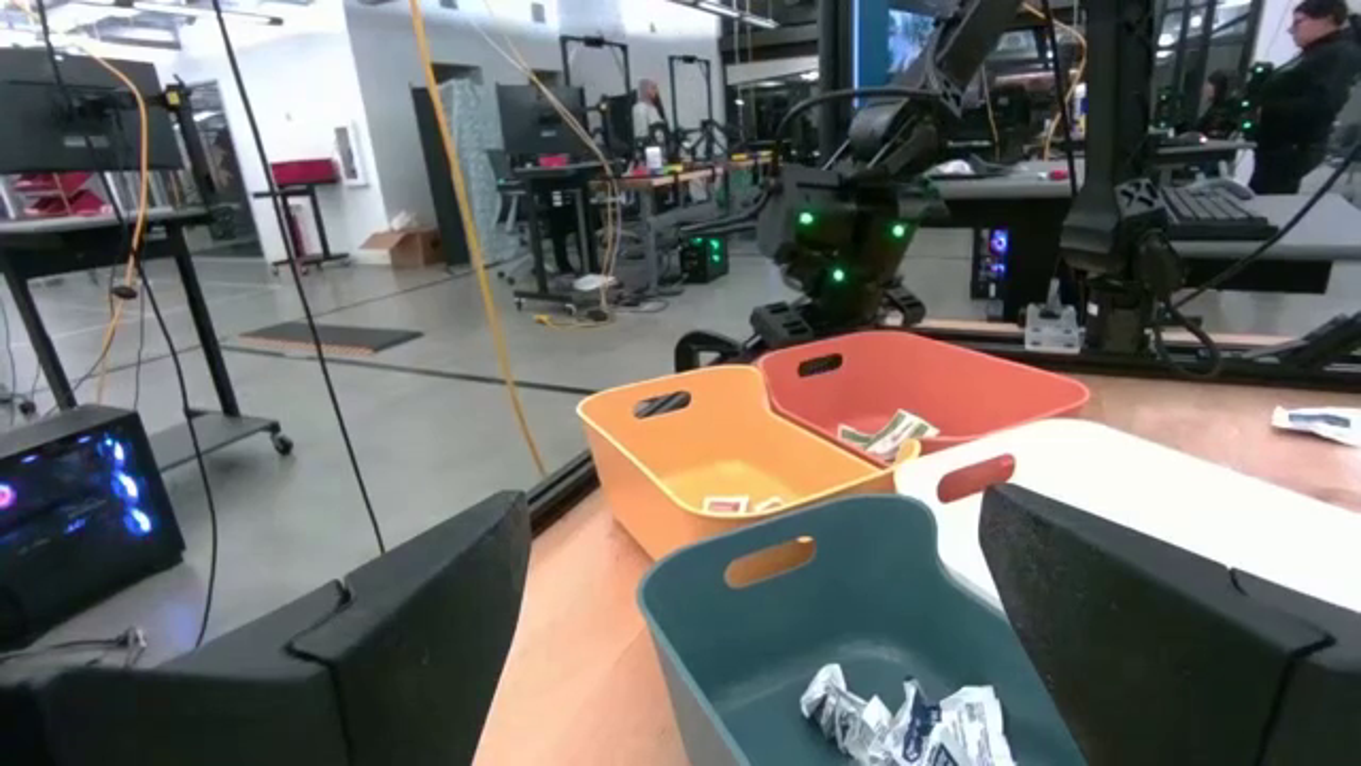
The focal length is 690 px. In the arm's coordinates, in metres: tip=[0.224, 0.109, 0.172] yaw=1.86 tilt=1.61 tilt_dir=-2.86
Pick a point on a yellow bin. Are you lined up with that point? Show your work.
Yellow bin: at (715, 447)
Spot straight below the gripper: below the image
Gap right in the image ≈ 0.000 m
Gap up in the image ≈ 0.405 m
Image right, in the arm's axes = (cos(yaw), sin(yaw)) = (cos(1.86), sin(1.86)) = (-0.285, 0.958)
Image up, in the arm's axes = (-sin(yaw), cos(yaw)) = (-0.958, -0.285)
Move = gap right * image right + gap up * image up = 0.000 * (-0.285, 0.958) + 0.405 * (-0.958, -0.285) = (-0.388, -0.115) m
Goal = tip + move = (0.224, 0.109) + (-0.388, -0.115) = (-0.164, -0.006) m
Distance to move = sqrt((-0.388)^2 + (-0.115)^2) = 0.405 m
Lined up (within 0.02 m)? 0.405 >= 0.02, so no
